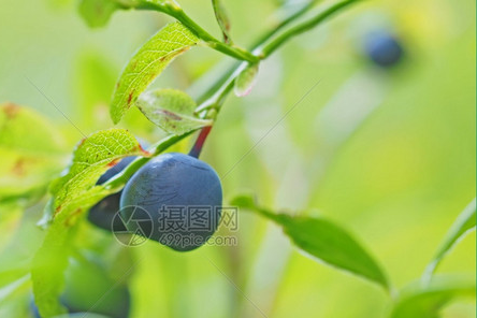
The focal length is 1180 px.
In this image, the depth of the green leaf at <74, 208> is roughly 9 centimeters.
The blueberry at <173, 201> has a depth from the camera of 9 centimeters.
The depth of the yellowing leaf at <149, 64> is 9 centimeters.
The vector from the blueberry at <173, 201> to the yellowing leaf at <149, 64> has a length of 1 centimeter.
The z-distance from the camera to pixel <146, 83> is 9 centimeters.
